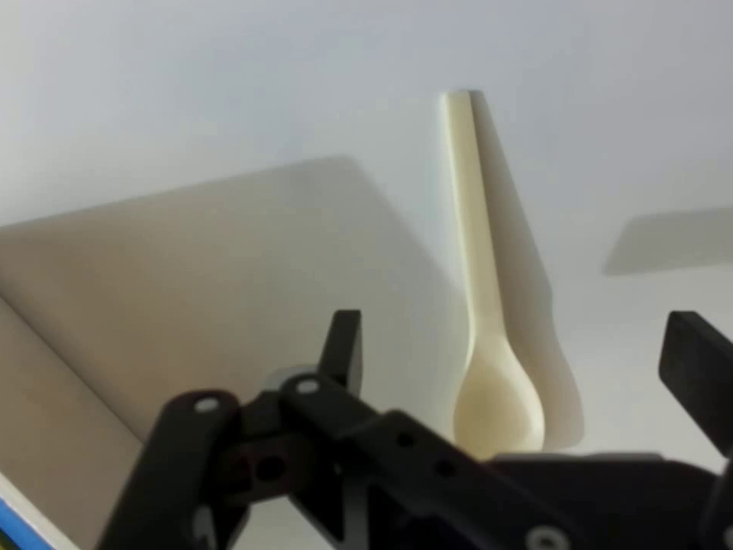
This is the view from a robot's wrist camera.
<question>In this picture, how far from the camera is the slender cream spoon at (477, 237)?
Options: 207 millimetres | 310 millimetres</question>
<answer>207 millimetres</answer>
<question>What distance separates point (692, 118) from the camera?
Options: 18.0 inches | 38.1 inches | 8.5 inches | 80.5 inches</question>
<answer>8.5 inches</answer>
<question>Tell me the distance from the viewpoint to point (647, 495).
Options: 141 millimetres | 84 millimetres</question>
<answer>84 millimetres</answer>
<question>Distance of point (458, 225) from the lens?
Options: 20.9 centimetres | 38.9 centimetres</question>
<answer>20.9 centimetres</answer>
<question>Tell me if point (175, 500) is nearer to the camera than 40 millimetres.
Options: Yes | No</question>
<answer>No</answer>
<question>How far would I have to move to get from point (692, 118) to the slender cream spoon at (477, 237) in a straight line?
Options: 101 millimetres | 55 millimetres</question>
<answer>101 millimetres</answer>
